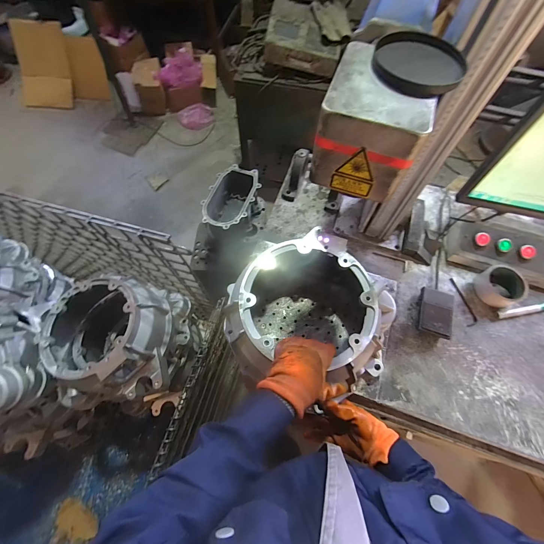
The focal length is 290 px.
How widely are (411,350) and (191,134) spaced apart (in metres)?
2.00

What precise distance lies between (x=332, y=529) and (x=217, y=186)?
39.75 inches

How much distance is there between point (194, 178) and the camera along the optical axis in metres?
1.85

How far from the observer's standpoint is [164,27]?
2113 millimetres

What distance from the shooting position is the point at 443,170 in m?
1.97

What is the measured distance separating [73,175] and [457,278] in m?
2.21

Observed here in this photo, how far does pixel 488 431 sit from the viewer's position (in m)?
0.55

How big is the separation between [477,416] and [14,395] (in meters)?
0.98

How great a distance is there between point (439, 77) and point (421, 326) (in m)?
0.48

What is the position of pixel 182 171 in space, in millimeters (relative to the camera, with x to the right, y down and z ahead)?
(-587, -655, 1864)

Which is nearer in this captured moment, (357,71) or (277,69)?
(357,71)

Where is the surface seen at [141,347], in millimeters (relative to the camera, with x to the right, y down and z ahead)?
(-310, 179, 674)

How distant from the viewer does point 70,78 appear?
2077mm

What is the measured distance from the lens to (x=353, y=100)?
0.857ft

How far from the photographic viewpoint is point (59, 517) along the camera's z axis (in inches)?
36.95

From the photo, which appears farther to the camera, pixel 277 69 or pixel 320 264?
pixel 277 69

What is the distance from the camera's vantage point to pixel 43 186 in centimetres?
183.2

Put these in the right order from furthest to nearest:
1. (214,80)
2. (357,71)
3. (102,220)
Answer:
1. (214,80)
2. (102,220)
3. (357,71)

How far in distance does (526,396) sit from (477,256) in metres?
0.31

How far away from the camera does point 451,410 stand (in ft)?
1.85

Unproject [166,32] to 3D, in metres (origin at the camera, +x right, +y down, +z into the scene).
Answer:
(-0.787, -1.797, 2.135)

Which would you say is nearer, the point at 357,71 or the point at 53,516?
the point at 357,71

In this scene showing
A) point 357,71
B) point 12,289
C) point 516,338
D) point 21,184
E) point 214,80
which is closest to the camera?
point 357,71
